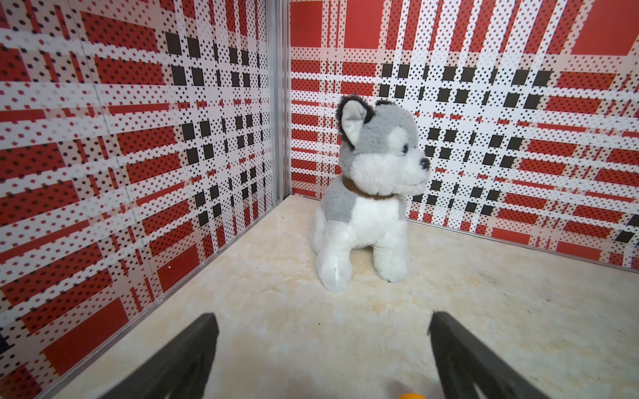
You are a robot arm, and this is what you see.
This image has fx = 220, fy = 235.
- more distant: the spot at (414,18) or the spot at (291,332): The spot at (414,18).
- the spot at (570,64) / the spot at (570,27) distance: 0.050 m.
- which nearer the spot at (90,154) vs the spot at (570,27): The spot at (90,154).
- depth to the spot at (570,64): 0.352 m.
